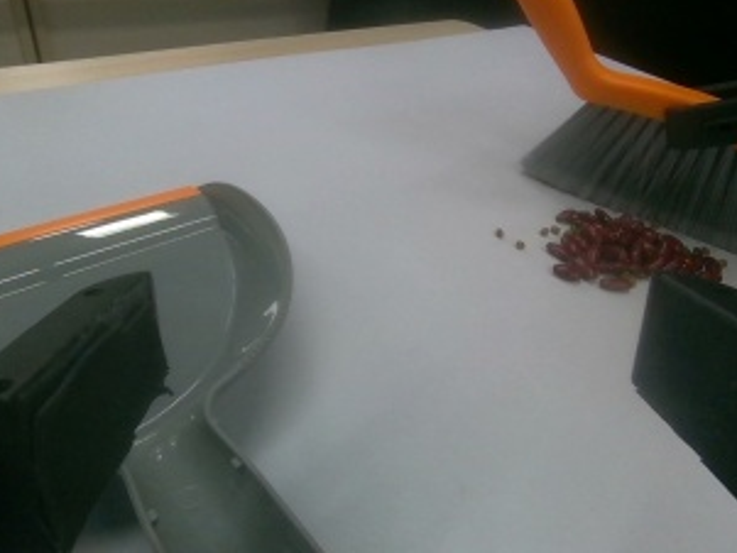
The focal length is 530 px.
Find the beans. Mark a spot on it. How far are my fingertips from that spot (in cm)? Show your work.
Where the fingertips would meet: pixel (390, 294), depth ≈ 11.4 cm
Beans: pixel (620, 243), depth ≈ 29.8 cm
Forward = object depth - fingertip depth = 29.8 - 11.4 = 18.4 cm
Right of the fingertips ≈ 14.5 cm
Down from the fingertips ≈ -1.7 cm
Straight-line distance = sqrt(forward^2 + right^2 + down^2) = sqrt(18.4^2 + 14.5^2 + (-1.7)^2) = 23.5 cm
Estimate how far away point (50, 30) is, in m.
1.292
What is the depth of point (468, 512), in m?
0.169
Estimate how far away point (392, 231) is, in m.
0.284
